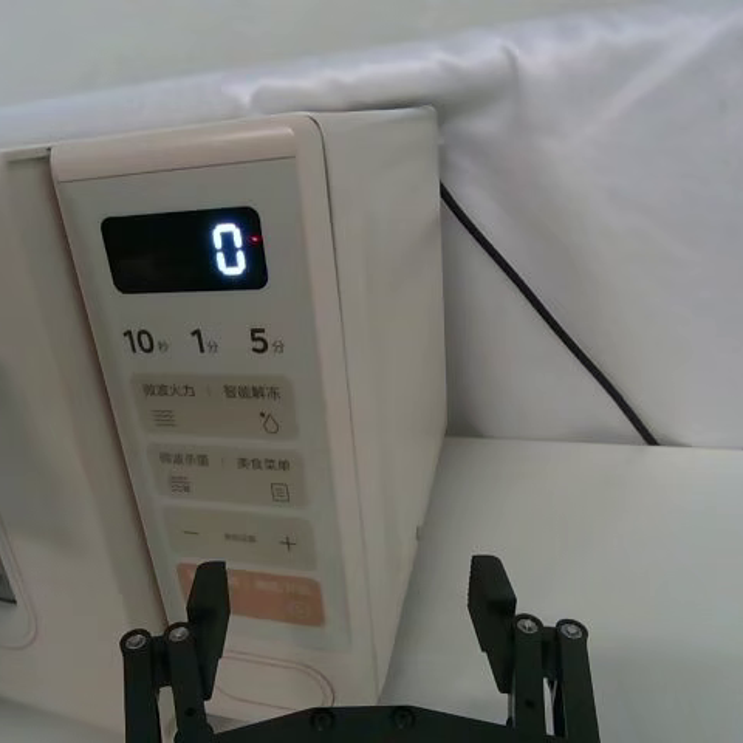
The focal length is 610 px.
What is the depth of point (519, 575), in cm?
35.2
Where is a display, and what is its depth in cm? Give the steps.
Location: (208, 248)
Opposite edges: (182, 212), (187, 289)
Span in pixels = √((187 − 182)² + (289 − 212)²) = 77 px
Real span ≈ 2.3 cm
Distance = focal length × real span / span in pixels = 610 × 2.3 / 77 = 18.2 cm
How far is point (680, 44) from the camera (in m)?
0.357
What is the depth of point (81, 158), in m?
0.180
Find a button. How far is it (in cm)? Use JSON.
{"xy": [202, 533], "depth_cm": 22.5}
